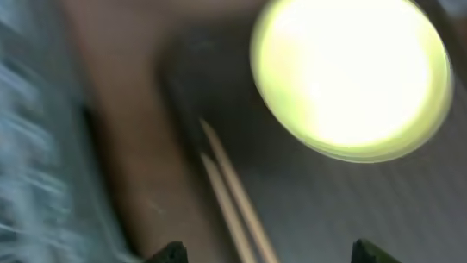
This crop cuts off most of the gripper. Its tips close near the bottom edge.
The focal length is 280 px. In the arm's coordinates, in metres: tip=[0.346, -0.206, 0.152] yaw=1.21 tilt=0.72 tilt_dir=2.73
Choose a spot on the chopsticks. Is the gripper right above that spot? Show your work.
Chopsticks: pixel (232, 215)
Spot straight below the gripper: (255, 239)
Gap right in the image: about -0.022 m
Gap up in the image: about 0.021 m
Image right, in the arm's axes = (cos(yaw), sin(yaw)) = (cos(1.21), sin(1.21)) = (0.353, 0.936)
Image up, in the arm's axes = (-sin(yaw), cos(yaw)) = (-0.936, 0.353)
Move = gap right * image right + gap up * image up = -0.022 * (0.353, 0.936) + 0.021 * (-0.936, 0.353) = (-0.027, -0.013) m
Goal = tip + move = (0.346, -0.206) + (-0.027, -0.013) = (0.319, -0.219) m
Length of the move = sqrt((-0.027)^2 + (-0.013)^2) = 0.030 m
Lined up (within 0.02 m)? 0.030 >= 0.02, so no
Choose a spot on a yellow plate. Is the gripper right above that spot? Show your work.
Yellow plate: pixel (350, 78)
Spot straight below the gripper: (255, 239)
Gap right in the image: about 0.091 m
Gap up in the image: about 0.157 m
Image right, in the arm's axes = (cos(yaw), sin(yaw)) = (cos(1.21), sin(1.21)) = (0.353, 0.936)
Image up, in the arm's axes = (-sin(yaw), cos(yaw)) = (-0.936, 0.353)
Move = gap right * image right + gap up * image up = 0.091 * (0.353, 0.936) + 0.157 * (-0.936, 0.353) = (-0.115, 0.141) m
Goal = tip + move = (0.346, -0.206) + (-0.115, 0.141) = (0.231, -0.065) m
Length of the move = sqrt((-0.115)^2 + 0.141^2) = 0.182 m
Lined up (within 0.02 m)? 0.182 >= 0.02, so no
